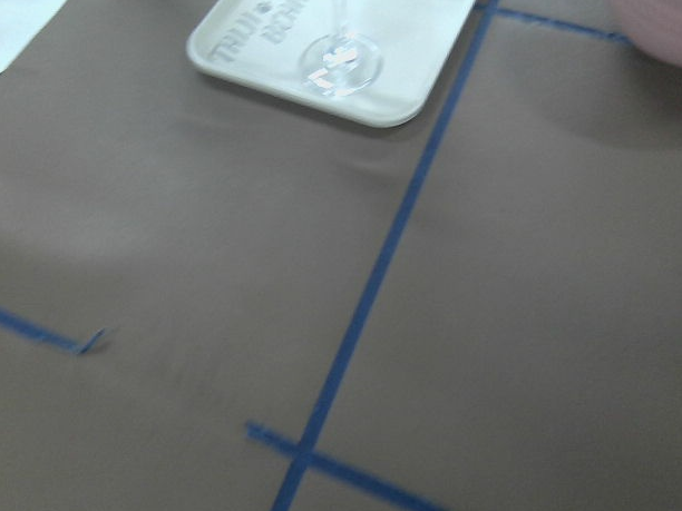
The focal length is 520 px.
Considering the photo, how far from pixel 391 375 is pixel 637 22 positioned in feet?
1.065

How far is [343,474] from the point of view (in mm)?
309

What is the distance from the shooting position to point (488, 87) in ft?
1.436

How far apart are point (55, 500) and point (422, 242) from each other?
0.286 meters

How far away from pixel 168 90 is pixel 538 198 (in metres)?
0.323

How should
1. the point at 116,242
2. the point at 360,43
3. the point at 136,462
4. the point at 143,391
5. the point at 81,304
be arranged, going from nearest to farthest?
the point at 136,462, the point at 143,391, the point at 81,304, the point at 116,242, the point at 360,43

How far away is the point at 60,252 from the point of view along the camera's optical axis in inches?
15.23

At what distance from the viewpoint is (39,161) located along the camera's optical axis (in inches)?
16.82

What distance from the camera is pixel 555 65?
0.444 m

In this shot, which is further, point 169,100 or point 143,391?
point 169,100

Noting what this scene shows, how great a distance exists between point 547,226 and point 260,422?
24.3 cm

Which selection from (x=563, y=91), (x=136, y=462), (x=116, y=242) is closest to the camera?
(x=136, y=462)

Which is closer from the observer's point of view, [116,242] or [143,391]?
[143,391]

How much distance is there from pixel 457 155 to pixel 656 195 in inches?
5.84

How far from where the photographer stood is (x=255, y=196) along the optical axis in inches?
15.81

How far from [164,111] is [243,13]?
128 mm

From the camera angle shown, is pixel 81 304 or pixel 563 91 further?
pixel 563 91

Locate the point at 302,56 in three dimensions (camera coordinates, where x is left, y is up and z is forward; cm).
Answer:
(3.4, 17.7, 46.1)

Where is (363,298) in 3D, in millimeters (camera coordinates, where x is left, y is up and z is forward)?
(-16, -30, 359)

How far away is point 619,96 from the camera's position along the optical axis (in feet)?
1.391

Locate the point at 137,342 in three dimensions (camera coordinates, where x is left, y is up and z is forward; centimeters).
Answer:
(13.7, -5.9, 34.9)

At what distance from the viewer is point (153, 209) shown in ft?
1.313

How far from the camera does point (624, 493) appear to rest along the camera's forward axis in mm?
298
